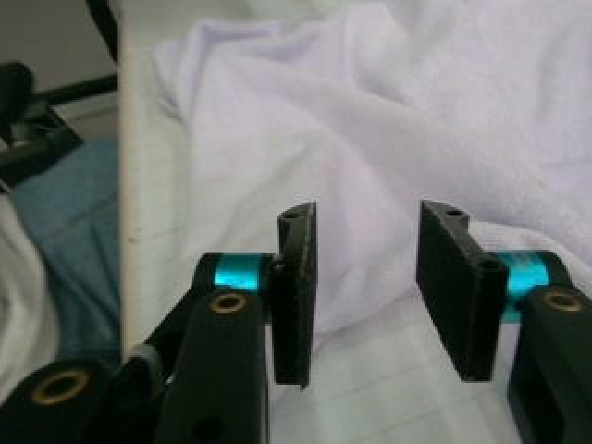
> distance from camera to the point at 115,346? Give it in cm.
About 35.2cm from the camera.
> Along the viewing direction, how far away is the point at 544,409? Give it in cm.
Its depth is about 6.2cm.
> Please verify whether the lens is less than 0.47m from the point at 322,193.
Yes.
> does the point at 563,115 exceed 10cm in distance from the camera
Yes.
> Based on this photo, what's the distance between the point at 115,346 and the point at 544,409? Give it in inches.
Roughly 14.0in.
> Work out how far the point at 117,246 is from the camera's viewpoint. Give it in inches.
Close to 14.9in.
